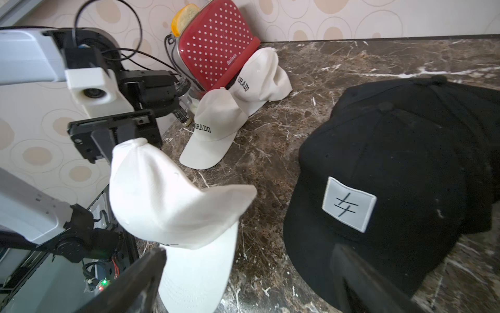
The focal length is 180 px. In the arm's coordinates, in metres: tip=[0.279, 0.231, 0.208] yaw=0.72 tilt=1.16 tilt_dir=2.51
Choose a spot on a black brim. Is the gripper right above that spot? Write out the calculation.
Black brim: pixel (311, 239)
Where the gripper would land: (311, 280)
Offset right in the image ≈ 0.009 m
Offset up in the image ≈ 0.042 m
Image right, in the arm's axes = (cos(yaw), sin(yaw)) = (cos(0.72), sin(0.72)) = (0.752, 0.659)
Image up, in the arm's axes = (-sin(yaw), cos(yaw)) = (-0.659, 0.752)
Move = offset right × image right + offset up × image up = 0.009 × (0.752, 0.659) + 0.042 × (-0.659, 0.752) = (-0.021, 0.038) m
New position = tip + move = (0.279, 0.231) + (-0.021, 0.038) = (0.258, 0.269) m
Distance to move = √((-0.021)² + 0.038²) = 0.043 m
Lined up (within 0.02 m)? 0.043 ≥ 0.02, so no
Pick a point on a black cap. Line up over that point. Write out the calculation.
Black cap: pixel (396, 183)
Where the gripper would land: (311, 280)
Offset right in the image ≈ 0.106 m
Offset up in the image ≈ 0.063 m
Image right, in the arm's axes = (cos(yaw), sin(yaw)) = (cos(0.72), sin(0.72)) = (0.752, 0.659)
Image up, in the arm's axes = (-sin(yaw), cos(yaw)) = (-0.659, 0.752)
Move = offset right × image right + offset up × image up = 0.106 × (0.752, 0.659) + 0.063 × (-0.659, 0.752) = (0.038, 0.117) m
New position = tip + move = (0.279, 0.231) + (0.038, 0.117) = (0.317, 0.348) m
Distance to move = √(0.038² + 0.117²) = 0.123 m
Lined up before the move (within 0.02 m)? 0.123 ≥ 0.02, so no
